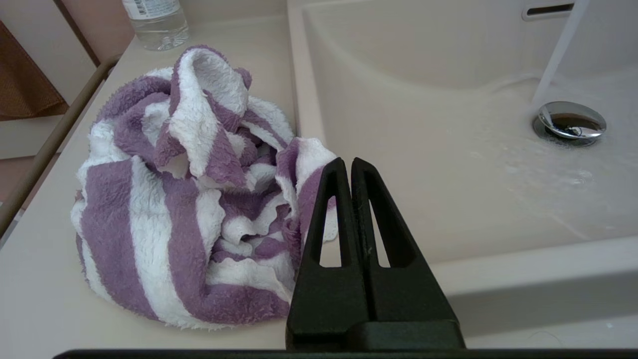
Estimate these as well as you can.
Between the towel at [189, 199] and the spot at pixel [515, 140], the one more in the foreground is the towel at [189, 199].
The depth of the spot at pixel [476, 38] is 38 cm.
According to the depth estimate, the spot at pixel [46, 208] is 24 cm from the camera.
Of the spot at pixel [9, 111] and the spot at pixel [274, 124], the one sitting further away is the spot at pixel [9, 111].
